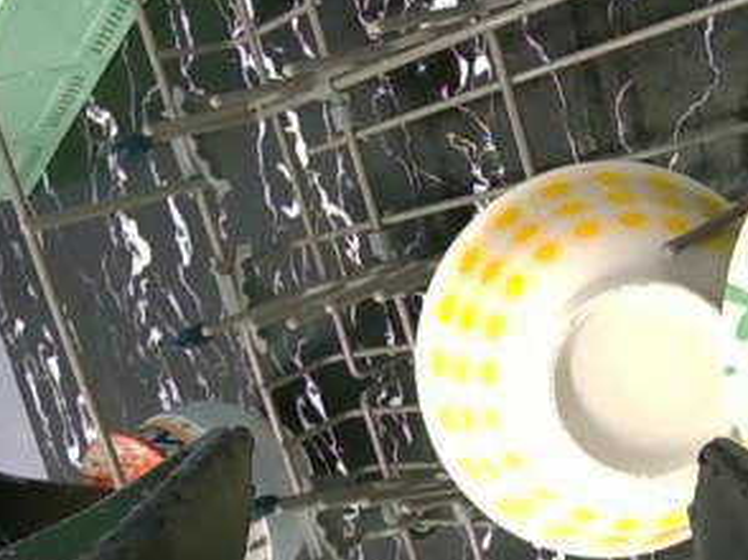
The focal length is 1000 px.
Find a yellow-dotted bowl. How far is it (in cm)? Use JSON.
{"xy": [571, 380], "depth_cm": 26.1}
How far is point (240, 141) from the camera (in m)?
0.540
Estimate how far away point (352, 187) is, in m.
0.498
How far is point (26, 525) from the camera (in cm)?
51.5
